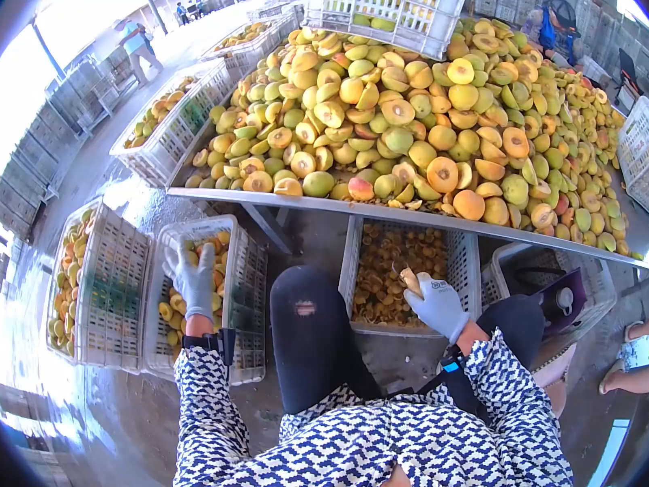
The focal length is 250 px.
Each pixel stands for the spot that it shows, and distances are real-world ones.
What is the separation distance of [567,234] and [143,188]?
1958mm

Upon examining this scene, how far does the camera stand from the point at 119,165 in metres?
1.481

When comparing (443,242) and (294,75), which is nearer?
(294,75)

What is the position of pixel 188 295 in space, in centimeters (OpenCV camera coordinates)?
(-23.3, 8.8, 37.3)

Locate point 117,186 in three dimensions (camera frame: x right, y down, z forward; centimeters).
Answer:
(-158.6, -42.3, 136.8)

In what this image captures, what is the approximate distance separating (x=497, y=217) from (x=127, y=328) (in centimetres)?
100.8

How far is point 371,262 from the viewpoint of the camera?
845 mm

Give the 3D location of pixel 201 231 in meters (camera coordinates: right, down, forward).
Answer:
(-0.425, -0.040, 0.791)

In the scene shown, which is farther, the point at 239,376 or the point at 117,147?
the point at 117,147

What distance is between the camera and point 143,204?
1215mm

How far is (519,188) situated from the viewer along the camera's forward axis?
0.382 metres

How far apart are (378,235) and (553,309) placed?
692mm

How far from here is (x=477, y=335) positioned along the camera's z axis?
303 mm

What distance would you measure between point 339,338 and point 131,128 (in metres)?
1.065

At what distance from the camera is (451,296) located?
0.348m

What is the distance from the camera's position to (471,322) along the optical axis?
1.030 feet

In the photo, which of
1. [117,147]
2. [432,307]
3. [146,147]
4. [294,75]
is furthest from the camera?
[117,147]

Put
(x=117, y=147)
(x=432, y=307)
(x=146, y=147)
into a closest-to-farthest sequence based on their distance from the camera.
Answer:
(x=432, y=307) < (x=146, y=147) < (x=117, y=147)

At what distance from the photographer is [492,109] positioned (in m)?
0.375

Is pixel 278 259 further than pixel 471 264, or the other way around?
pixel 278 259

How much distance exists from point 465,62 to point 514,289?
2.241 feet

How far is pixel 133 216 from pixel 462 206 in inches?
64.62

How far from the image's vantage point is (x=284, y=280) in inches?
16.95
